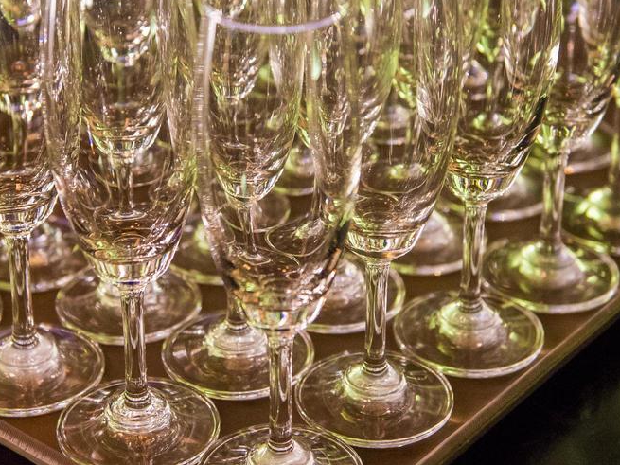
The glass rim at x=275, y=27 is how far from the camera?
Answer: 75.4 cm
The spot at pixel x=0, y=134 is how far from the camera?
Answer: 89.1 cm
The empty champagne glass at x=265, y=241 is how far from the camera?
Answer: 81.4 cm
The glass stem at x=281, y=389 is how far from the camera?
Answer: 85.7 cm
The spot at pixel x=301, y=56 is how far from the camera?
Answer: 79.0 cm
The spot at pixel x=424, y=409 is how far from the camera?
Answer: 90.0 cm
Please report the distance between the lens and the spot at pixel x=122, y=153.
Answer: 83.4 cm
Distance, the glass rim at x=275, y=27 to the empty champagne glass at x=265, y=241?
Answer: 9.5 cm
